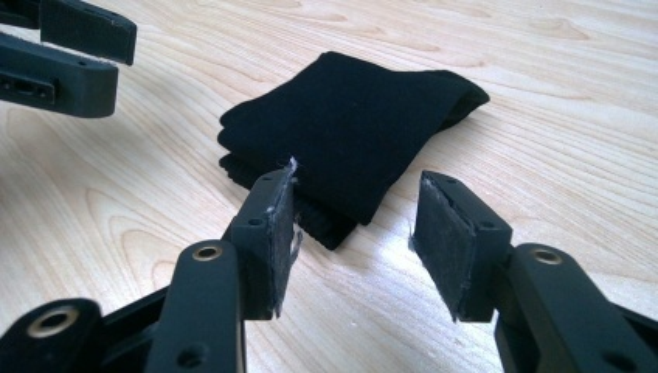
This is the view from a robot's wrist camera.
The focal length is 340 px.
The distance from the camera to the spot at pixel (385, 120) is 6.4 inches.
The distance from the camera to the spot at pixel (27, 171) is 8.4 inches.
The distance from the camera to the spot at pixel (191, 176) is 7.7 inches.
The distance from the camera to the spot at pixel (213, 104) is 9.1 inches.
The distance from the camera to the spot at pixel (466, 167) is 7.0 inches.
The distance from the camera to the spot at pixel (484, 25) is 9.9 inches.
